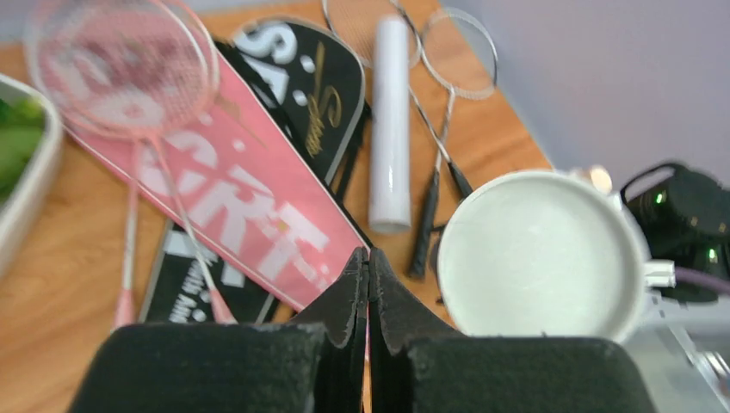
how far between the surface at x=196, y=35 and the surface at x=88, y=36
1. 360 millimeters
2. 86 millimeters
3. 224 millimeters
4. 139 millimeters
4

how far between the surface at x=401, y=167 and the surface at x=665, y=213
1. 361 millimeters
2. 533 millimeters
1

how far between the surface at x=590, y=106 and the surface at x=526, y=92
1. 147 millimeters
2. 39 millimeters
3. 75 millimeters
1

Checking: how far is the surface at x=665, y=213 from my camera right now?
1. 288 millimeters
2. 450 millimeters
3. 185 millimeters
1

Tell me the distance from the viewpoint to the surface at x=590, y=106.
1. 356 millimeters
2. 766 millimeters
2

Range to the surface at x=401, y=167?
1. 878 millimeters
2. 398 millimeters
3. 1305 millimeters
4. 591 millimeters
4

